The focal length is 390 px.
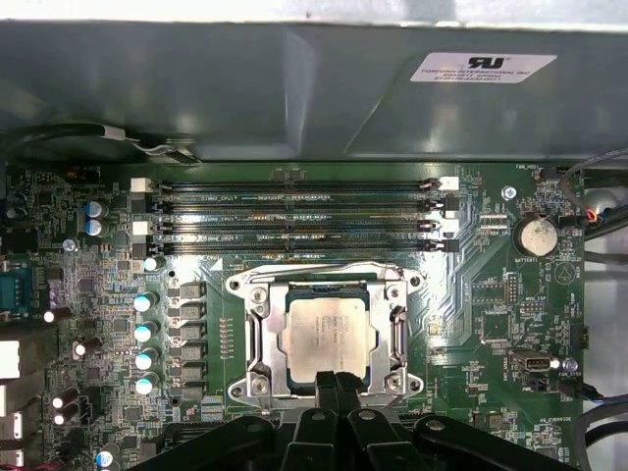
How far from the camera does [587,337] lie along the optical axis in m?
0.208

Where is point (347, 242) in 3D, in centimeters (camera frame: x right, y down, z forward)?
(1.9, 0.2, 20.2)

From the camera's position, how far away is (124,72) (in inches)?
3.82

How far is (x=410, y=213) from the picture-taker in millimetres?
203

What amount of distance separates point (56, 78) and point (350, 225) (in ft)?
0.453

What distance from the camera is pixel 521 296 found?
8.30 inches

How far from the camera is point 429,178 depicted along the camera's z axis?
0.204 metres

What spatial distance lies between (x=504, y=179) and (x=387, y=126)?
99 millimetres

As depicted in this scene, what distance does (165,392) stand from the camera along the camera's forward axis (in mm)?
200

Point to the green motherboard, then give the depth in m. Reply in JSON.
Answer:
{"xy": [491, 324], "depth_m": 0.210}

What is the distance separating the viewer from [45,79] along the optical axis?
10.3cm

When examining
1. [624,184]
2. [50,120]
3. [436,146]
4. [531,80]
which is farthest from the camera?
[624,184]

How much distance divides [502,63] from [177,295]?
172mm

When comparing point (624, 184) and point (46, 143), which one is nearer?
point (46, 143)

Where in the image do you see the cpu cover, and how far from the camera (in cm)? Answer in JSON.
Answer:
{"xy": [259, 339], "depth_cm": 19.8}

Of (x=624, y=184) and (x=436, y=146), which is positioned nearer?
(x=436, y=146)

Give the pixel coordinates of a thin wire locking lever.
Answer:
(314, 267)

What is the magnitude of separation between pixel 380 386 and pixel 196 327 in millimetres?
98

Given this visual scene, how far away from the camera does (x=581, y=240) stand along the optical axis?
212mm

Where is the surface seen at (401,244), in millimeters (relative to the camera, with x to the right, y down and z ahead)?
(47, 3, 204)
